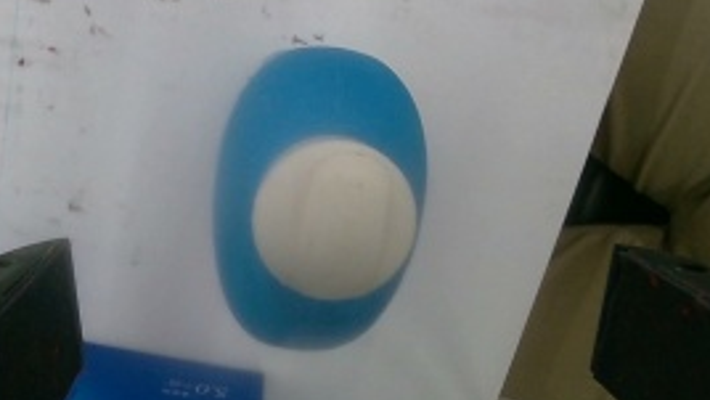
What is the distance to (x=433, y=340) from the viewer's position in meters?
0.332

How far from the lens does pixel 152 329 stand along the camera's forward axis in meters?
0.305

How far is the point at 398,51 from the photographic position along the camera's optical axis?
0.294 meters

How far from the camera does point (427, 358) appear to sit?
33.4 cm

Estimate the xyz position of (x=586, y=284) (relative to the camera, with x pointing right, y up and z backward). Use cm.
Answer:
(18.4, -6.9, -48.8)

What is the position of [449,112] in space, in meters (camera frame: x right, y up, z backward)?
(0.047, 0.044, -0.305)

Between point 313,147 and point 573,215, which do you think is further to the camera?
point 573,215

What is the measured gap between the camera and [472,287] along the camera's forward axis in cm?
32.8

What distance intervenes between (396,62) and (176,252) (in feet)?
0.495

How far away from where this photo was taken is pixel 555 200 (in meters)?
0.324

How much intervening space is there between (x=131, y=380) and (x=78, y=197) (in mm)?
100

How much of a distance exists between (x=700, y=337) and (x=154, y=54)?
0.258 m

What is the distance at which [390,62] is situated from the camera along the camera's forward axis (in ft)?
0.966

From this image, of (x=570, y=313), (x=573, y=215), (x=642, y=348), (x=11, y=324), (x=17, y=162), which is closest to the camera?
(x=11, y=324)

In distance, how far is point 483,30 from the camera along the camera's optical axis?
11.75 inches

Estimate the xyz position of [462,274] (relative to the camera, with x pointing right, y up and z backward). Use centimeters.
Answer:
(5.8, -4.1, -32.6)

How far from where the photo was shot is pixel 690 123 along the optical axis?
1.498 ft

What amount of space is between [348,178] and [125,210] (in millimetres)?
222

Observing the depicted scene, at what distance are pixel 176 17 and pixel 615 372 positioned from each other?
0.247 m

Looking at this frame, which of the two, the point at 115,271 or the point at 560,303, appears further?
the point at 560,303

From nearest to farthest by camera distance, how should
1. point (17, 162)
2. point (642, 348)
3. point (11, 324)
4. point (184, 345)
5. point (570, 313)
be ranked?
1. point (11, 324)
2. point (642, 348)
3. point (17, 162)
4. point (184, 345)
5. point (570, 313)

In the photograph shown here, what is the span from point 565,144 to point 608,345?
23.6cm

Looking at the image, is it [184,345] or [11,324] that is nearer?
[11,324]
